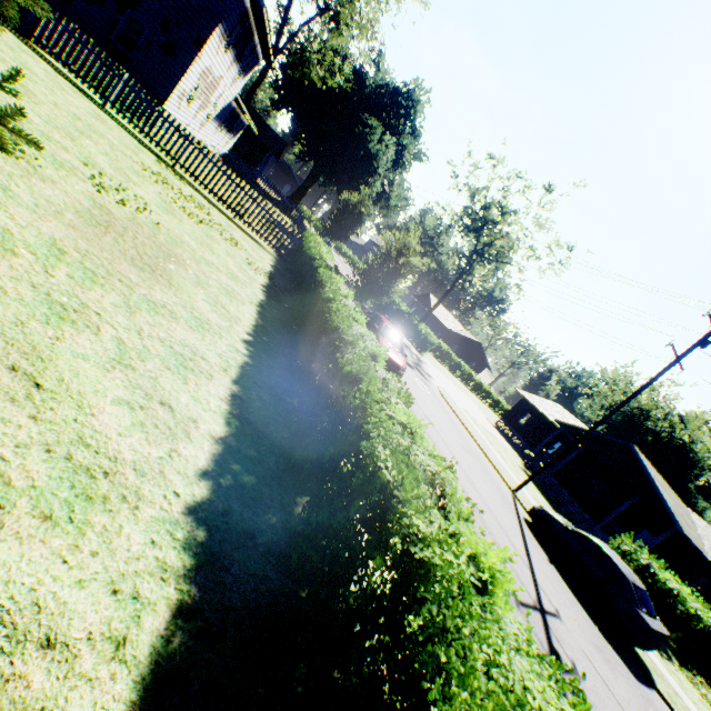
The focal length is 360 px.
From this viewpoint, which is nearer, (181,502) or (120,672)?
(120,672)

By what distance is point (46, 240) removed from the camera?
4.99 metres

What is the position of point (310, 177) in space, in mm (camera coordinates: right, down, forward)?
(-7345, -29106, 58031)

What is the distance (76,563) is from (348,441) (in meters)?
2.68

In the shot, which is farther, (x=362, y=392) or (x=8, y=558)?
(x=362, y=392)

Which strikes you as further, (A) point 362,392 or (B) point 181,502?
(A) point 362,392

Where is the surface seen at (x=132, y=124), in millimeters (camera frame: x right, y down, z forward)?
(-10113, -10466, 16141)

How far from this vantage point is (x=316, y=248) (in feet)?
54.3

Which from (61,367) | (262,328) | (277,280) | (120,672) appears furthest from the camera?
(277,280)

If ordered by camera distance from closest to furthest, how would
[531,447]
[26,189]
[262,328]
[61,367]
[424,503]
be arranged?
[424,503] < [61,367] < [26,189] < [262,328] < [531,447]

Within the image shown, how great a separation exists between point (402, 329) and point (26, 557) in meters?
41.2

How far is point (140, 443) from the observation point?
361 centimetres

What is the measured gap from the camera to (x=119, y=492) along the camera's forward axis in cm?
307

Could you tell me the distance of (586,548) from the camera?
1231 centimetres

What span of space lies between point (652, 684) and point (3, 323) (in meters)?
16.6

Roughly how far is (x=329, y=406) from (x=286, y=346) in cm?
378

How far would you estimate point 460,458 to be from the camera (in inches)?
550

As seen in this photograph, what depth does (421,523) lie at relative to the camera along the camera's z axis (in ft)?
9.50

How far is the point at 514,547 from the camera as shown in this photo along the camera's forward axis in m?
10.4

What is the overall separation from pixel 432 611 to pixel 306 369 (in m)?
5.15

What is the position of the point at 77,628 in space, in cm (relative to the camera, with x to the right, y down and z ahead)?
(-175, 171, 223)

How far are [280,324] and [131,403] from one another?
6.19m

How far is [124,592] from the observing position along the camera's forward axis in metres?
2.56
